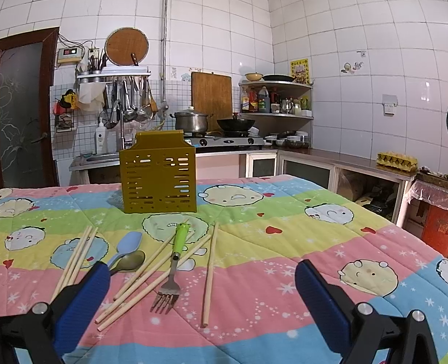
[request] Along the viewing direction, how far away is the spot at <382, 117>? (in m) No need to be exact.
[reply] 1.5 m
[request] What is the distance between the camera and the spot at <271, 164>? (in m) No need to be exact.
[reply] 1.8 m
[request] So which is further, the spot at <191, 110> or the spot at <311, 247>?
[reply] the spot at <191, 110>
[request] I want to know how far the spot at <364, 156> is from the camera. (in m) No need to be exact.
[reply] 1.7 m
